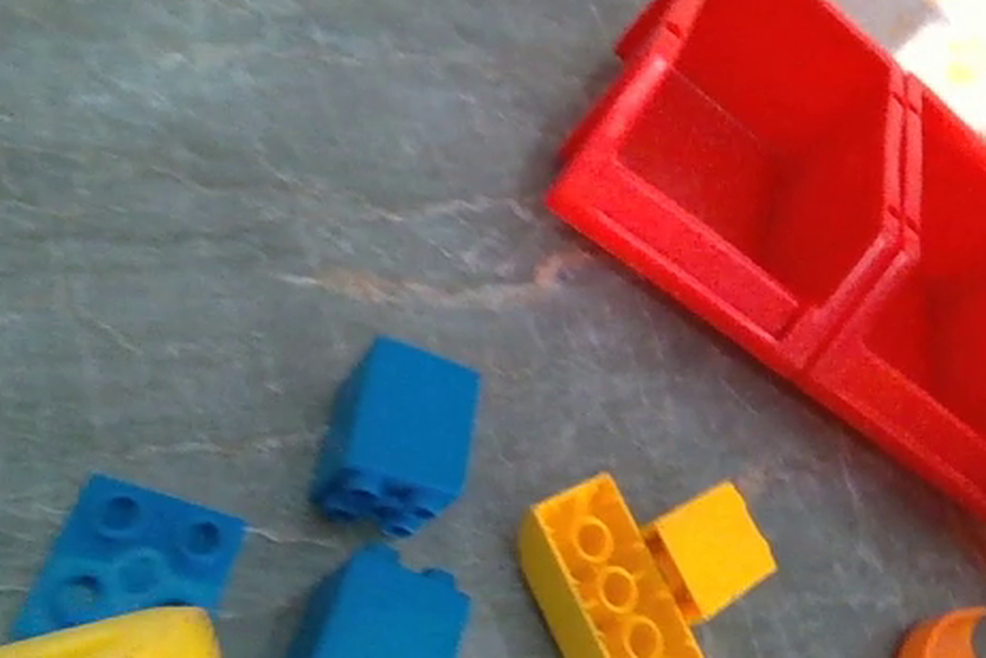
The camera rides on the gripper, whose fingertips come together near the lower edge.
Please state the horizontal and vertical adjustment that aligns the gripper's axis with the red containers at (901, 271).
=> Right 0.107 m, then down 0.046 m.
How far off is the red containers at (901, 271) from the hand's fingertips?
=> 0.262 m.
